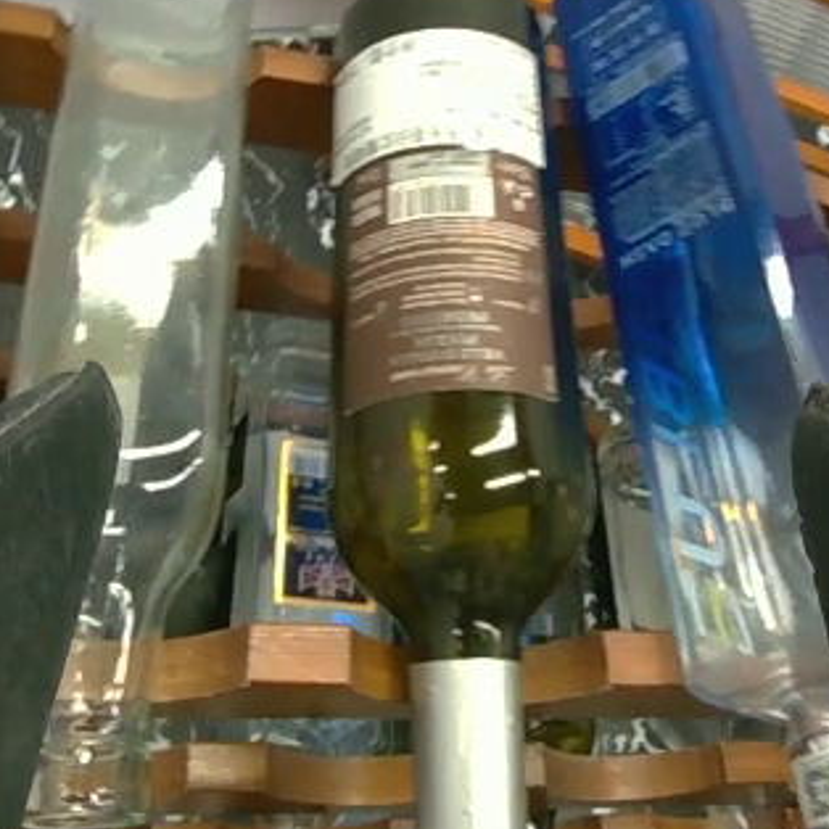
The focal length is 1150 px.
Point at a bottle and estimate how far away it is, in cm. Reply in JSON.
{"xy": [463, 471], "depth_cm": 29.3}
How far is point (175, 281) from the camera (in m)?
0.306
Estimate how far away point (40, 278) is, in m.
0.295
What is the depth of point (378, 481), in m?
0.295
